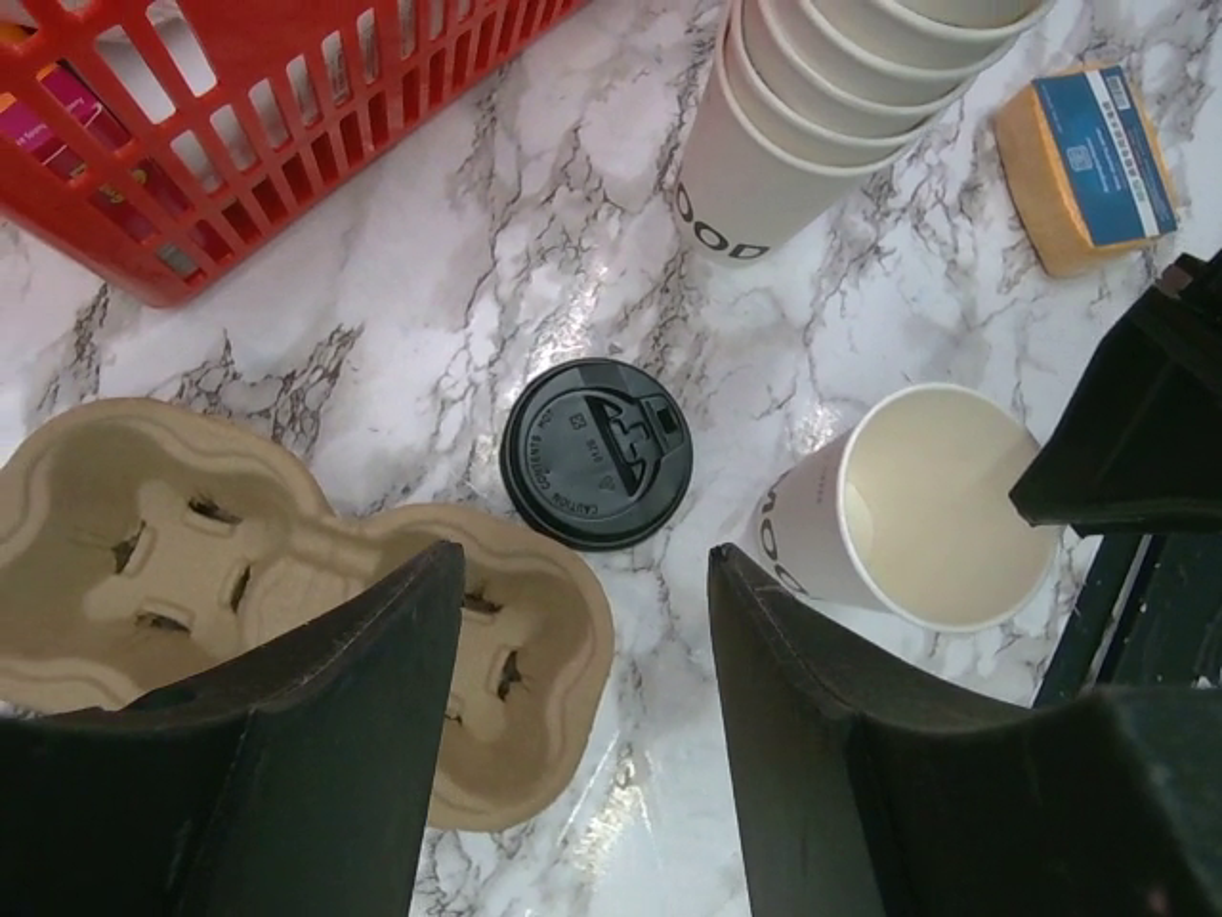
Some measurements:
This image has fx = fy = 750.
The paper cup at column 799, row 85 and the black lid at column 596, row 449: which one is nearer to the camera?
paper cup
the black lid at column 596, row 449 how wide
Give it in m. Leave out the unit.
0.087
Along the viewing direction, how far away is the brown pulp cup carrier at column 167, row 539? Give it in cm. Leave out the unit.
28.7
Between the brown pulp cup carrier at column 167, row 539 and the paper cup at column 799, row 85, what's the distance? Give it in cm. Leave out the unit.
28.5
